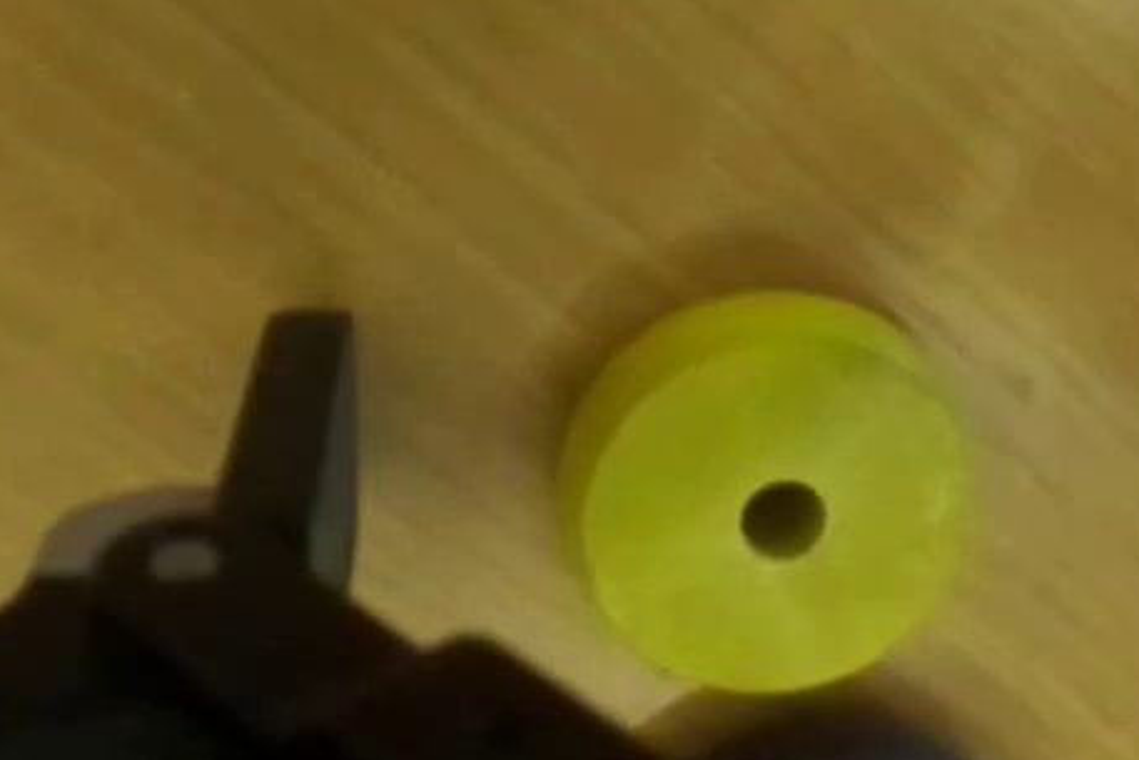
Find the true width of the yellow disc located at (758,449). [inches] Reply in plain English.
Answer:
Width-wise, the yellow disc located at (758,449) comes in at 1.4 inches.
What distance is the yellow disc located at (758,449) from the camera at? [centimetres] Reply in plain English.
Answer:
The estimated depth of the yellow disc located at (758,449) from the camera is 15.8 centimetres.
